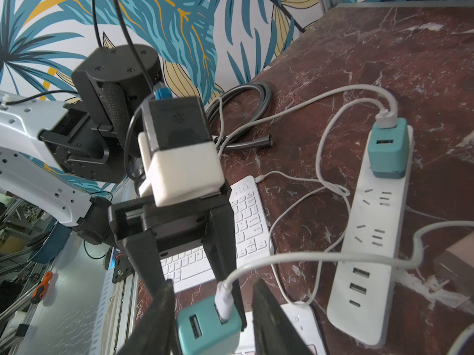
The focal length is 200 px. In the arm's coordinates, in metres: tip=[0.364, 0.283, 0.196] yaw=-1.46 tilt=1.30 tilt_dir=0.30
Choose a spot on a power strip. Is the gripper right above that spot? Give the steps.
Power strip: pixel (359, 305)
Where the gripper would land: (311, 339)
Offset right in the picture ≈ 0.053 m
Offset up in the picture ≈ 0.018 m
Picture right, in the arm's axes = (cos(yaw), sin(yaw)) = (cos(-1.46), sin(-1.46)) = (0.111, -0.994)
Picture up, in the arm's axes = (-sin(yaw), cos(yaw)) = (0.994, 0.111)
Move = offset right × picture right + offset up × picture up = 0.053 × (0.111, -0.994) + 0.018 × (0.994, 0.111) = (0.024, -0.051) m
New position = tip + move = (0.364, 0.283) + (0.024, -0.051) = (0.388, 0.232) m
Distance to move = √(0.024² + (-0.051)²) = 0.056 m
Lined up (within 0.02 m)? 0.056 ≥ 0.02, so no
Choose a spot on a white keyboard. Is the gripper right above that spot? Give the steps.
White keyboard: pixel (187, 266)
Where the gripper would land: (311, 339)
Offset right in the picture ≈ -0.179 m
Offset up in the picture ≈ 0.109 m
Picture right, in the arm's axes = (cos(yaw), sin(yaw)) = (cos(-1.46), sin(-1.46)) = (0.111, -0.994)
Picture up, in the arm's axes = (-sin(yaw), cos(yaw)) = (0.994, 0.111)
Move = offset right × picture right + offset up × picture up = -0.179 × (0.111, -0.994) + 0.109 × (0.994, 0.111) = (0.088, 0.190) m
New position = tip + move = (0.364, 0.283) + (0.088, 0.190) = (0.452, 0.473) m
Distance to move = √(0.088² + 0.190²) = 0.209 m
Lined up (within 0.02 m)? 0.209 ≥ 0.02, so no
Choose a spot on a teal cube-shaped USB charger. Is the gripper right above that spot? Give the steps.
Teal cube-shaped USB charger: pixel (389, 143)
Where the gripper would land: (311, 339)
Offset right in the picture ≈ 0.133 m
Offset up in the picture ≈ 0.125 m
Picture right, in the arm's axes = (cos(yaw), sin(yaw)) = (cos(-1.46), sin(-1.46)) = (0.111, -0.994)
Picture up, in the arm's axes = (-sin(yaw), cos(yaw)) = (0.994, 0.111)
Move = offset right × picture right + offset up × picture up = 0.133 × (0.111, -0.994) + 0.125 × (0.994, 0.111) = (0.139, -0.118) m
New position = tip + move = (0.364, 0.283) + (0.139, -0.118) = (0.503, 0.165) m
Distance to move = √(0.139² + (-0.118)²) = 0.182 m
Lined up (within 0.02 m)? 0.182 ≥ 0.02, so no
